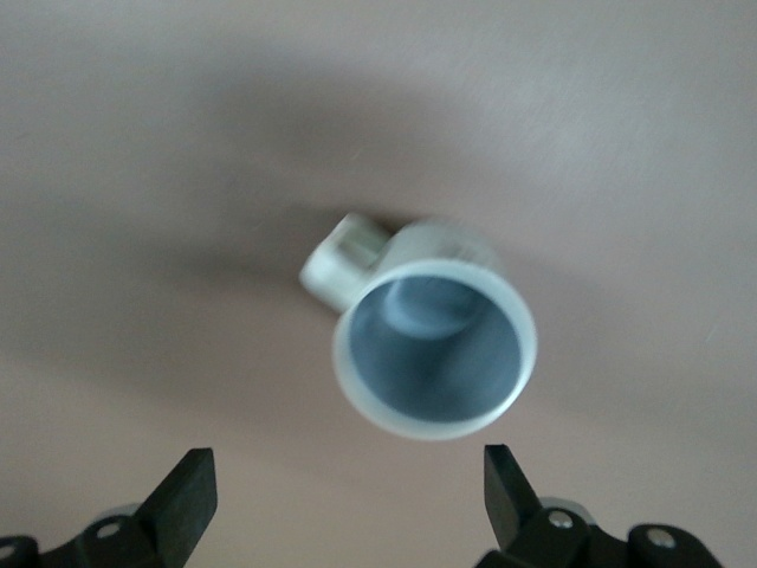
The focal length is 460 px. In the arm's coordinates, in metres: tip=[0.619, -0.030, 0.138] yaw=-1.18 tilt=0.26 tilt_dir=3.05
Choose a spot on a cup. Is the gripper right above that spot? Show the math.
Cup: pixel (432, 343)
Where the gripper would land: (367, 391)
Offset right in the picture ≈ 0.028 m
Offset up in the picture ≈ -0.015 m (as if seen from straight overhead; perspective puts the point's pixel above the landing spot)
Picture right, in the arm's axes = (cos(yaw), sin(yaw)) = (cos(-1.18), sin(-1.18)) = (0.381, -0.925)
Picture up, in the arm's axes = (-sin(yaw), cos(yaw)) = (0.925, 0.381)
Move = offset right * picture right + offset up * picture up = 0.028 * (0.381, -0.925) + (-0.015) * (0.925, 0.381) = (-0.003, -0.032) m
New position = tip + move = (0.619, -0.030) + (-0.003, -0.032) = (0.616, -0.062) m
Length of the move = sqrt((-0.003)^2 + (-0.032)^2) = 0.032 m
Lined up (within 0.02 m)? 0.032 >= 0.02, so no
